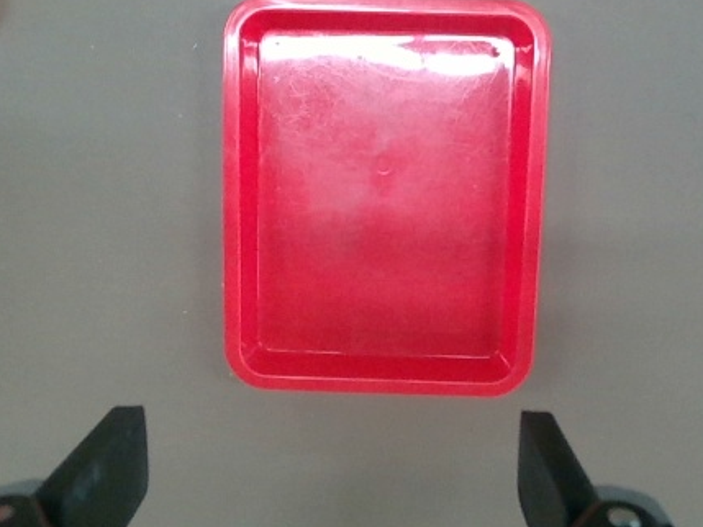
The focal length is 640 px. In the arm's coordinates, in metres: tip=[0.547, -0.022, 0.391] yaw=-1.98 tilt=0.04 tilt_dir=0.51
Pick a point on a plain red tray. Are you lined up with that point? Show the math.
Plain red tray: at (385, 118)
Where the gripper would land: (378, 221)
Gap right in the image ≈ 0.007 m
Gap up in the image ≈ 0.089 m
Image right, in the arm's axes = (cos(yaw), sin(yaw)) = (cos(-1.98), sin(-1.98)) = (-0.398, -0.917)
Image up, in the arm's axes = (-sin(yaw), cos(yaw)) = (0.917, -0.398)
Move = gap right × image right + gap up × image up = 0.007 × (-0.398, -0.917) + 0.089 × (0.917, -0.398) = (0.079, -0.042) m
Target = tip + move = (0.547, -0.022) + (0.079, -0.042) = (0.626, -0.064) m
Distance to move = √(0.079² + (-0.042)²) = 0.089 m
Lined up (within 0.02 m)? 0.089 ≥ 0.02, so no
